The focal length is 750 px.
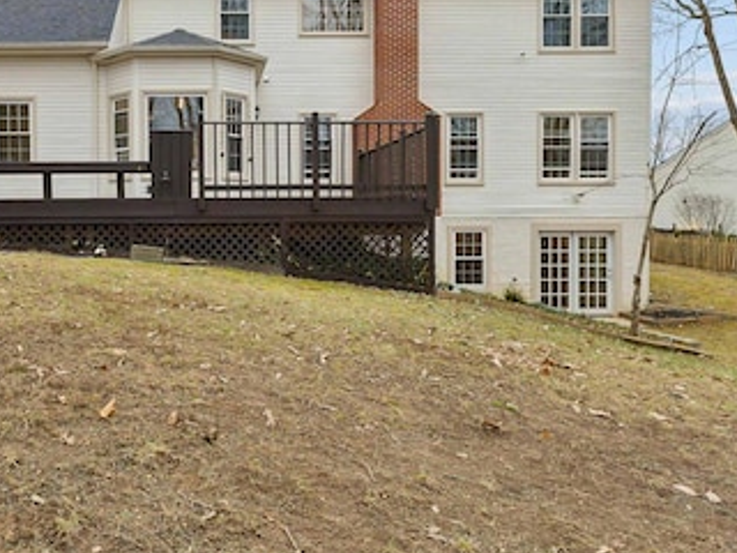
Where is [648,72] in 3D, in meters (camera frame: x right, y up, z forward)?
(5.79, 4.37, 17.19)

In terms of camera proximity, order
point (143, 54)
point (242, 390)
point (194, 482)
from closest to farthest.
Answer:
point (194, 482) < point (242, 390) < point (143, 54)

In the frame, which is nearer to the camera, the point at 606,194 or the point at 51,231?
the point at 51,231

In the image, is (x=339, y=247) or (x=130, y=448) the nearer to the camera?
(x=130, y=448)

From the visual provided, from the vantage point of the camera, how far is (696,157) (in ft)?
107

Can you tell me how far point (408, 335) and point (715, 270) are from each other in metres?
20.9

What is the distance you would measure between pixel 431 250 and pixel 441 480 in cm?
664

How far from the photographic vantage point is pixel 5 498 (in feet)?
9.50

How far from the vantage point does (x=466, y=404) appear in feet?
16.6

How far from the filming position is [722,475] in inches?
187

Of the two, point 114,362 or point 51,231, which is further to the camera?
point 51,231

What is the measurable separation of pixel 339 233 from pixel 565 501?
6.73 m

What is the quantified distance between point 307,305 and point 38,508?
4.41 m

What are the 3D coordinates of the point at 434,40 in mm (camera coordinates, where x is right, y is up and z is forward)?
(1314, 4964, 16083)

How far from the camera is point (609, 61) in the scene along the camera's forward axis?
1687 cm

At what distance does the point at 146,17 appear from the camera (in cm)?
1464

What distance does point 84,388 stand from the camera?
397 cm

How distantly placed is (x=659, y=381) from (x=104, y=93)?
11.0m

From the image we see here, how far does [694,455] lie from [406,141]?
625 centimetres

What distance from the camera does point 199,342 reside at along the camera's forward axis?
5.15m

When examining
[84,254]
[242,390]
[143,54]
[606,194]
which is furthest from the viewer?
[606,194]

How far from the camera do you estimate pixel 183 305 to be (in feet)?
20.2

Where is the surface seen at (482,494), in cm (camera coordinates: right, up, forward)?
(51, -102, 382)
